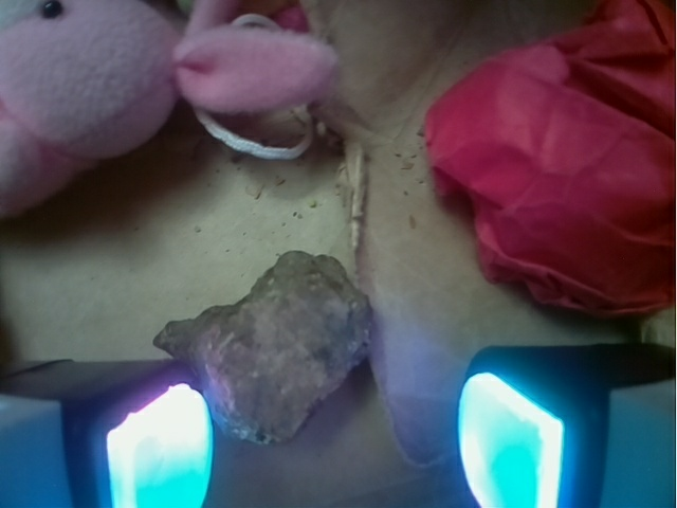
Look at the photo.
nearer the camera, the point at [379, 394] or the red crumpled paper seen at [560, 160]: the red crumpled paper seen at [560, 160]
distance the rock seen at [273, 355] to the pink bunny seen at [73, 95]: 5.6 cm
more distant: the pink bunny seen at [73, 95] or the point at [529, 334]: the point at [529, 334]
depth to the rock seen at [273, 355]: 6.1 cm
the point at [273, 350] camera range: 6.1 cm
farther from lens, the point at [105, 214] or the point at [269, 339]: the point at [105, 214]
the point at [147, 325] z distance from camera: 7.7 cm
3D dist the red crumpled paper seen at [560, 160] to the point at [147, 325]: 8.4 cm
